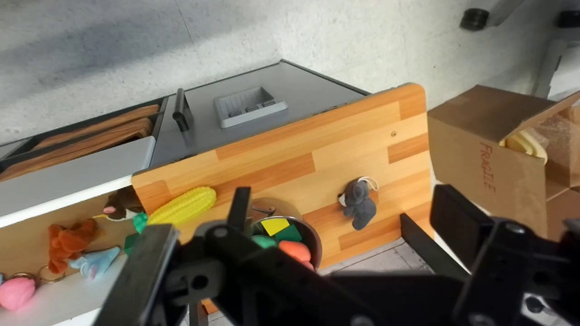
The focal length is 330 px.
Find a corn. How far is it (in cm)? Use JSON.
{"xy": [188, 205], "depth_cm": 39.6}
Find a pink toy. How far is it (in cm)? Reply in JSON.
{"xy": [16, 289], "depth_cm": 47.4}
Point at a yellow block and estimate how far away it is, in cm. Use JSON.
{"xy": [274, 224], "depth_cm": 44.3}
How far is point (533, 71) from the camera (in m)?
1.155
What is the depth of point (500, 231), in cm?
10.7
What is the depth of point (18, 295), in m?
0.473
